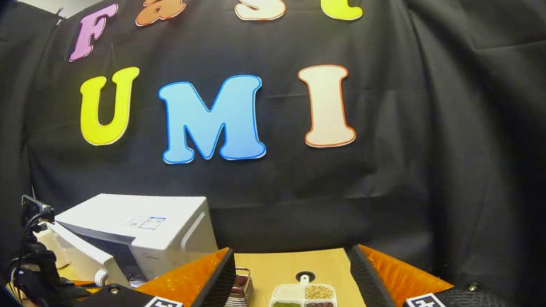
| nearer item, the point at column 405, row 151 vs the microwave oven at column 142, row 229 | microwave oven at column 142, row 229 |
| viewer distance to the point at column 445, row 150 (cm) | 53.6 |
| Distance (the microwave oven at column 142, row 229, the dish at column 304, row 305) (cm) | 40.9 |
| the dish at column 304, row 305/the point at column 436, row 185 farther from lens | point at column 436, row 185 |
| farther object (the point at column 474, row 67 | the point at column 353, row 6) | point at column 353, row 6 |
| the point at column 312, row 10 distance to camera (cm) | 65.9 |
